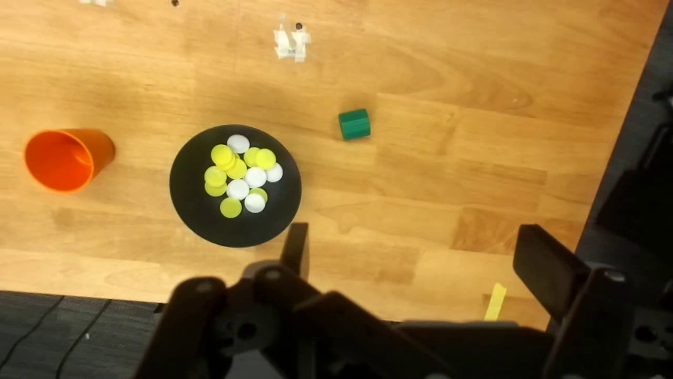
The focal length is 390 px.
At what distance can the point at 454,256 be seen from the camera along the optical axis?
64.3 centimetres

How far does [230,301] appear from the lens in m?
0.110

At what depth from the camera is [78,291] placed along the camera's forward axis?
0.605 meters

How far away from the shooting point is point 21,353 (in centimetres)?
142.3

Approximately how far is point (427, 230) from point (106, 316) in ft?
4.346

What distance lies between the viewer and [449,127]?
0.576m

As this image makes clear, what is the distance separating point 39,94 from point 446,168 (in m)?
0.577

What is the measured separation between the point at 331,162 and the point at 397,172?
102 mm

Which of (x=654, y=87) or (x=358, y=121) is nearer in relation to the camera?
(x=358, y=121)

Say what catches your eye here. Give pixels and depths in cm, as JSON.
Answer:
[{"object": "green block", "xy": [355, 125], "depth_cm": 52.4}, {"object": "orange cup", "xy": [68, 160], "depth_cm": 51.6}, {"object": "black bowl", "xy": [191, 208], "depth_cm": 53.2}]

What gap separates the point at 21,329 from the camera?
1396 millimetres

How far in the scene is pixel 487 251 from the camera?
2.121 ft

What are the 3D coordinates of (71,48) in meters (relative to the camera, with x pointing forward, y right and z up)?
(0.500, -0.345, 0.185)

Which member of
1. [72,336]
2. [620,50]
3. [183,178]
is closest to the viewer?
[183,178]

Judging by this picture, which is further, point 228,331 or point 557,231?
point 557,231

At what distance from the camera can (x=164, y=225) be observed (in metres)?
0.584

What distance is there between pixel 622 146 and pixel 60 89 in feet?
5.385

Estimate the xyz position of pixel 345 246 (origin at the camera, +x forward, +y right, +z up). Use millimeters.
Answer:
(619, 12, -87)
